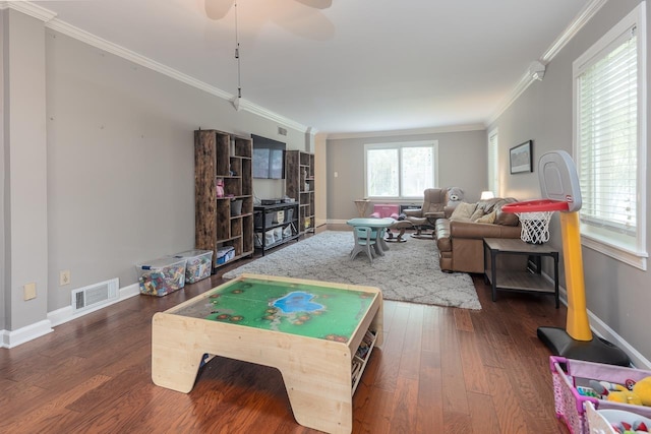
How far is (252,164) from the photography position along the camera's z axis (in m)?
5.15

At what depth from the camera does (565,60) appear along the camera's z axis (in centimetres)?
295

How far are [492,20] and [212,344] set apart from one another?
3.19 meters

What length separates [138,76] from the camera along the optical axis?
10.8ft

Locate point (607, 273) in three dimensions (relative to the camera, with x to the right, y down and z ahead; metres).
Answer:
(1.98, 0.40, 2.25)

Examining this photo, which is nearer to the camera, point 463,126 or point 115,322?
point 115,322

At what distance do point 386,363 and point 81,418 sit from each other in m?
1.59

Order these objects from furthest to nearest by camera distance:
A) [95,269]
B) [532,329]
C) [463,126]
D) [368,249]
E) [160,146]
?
[463,126], [368,249], [160,146], [95,269], [532,329]

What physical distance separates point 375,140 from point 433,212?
262cm

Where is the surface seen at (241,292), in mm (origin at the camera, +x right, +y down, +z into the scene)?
(-569, 510, 2176)

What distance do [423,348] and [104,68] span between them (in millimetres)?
3600

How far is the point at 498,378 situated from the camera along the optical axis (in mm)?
1798

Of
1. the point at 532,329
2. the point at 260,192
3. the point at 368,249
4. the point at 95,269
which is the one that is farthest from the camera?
the point at 260,192

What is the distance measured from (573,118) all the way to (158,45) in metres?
3.78

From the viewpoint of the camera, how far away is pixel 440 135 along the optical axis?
7832 mm

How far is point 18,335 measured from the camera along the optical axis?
2262 millimetres

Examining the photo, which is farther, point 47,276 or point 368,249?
point 368,249

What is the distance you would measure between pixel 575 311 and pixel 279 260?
11.3 ft

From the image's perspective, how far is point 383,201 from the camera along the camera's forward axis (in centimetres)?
837

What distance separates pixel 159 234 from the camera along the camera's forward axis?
362 centimetres

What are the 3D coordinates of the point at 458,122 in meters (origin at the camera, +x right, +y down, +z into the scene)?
(2.97, -2.11, 7.17)

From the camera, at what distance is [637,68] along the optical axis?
1.87m

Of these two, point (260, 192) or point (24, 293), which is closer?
point (24, 293)
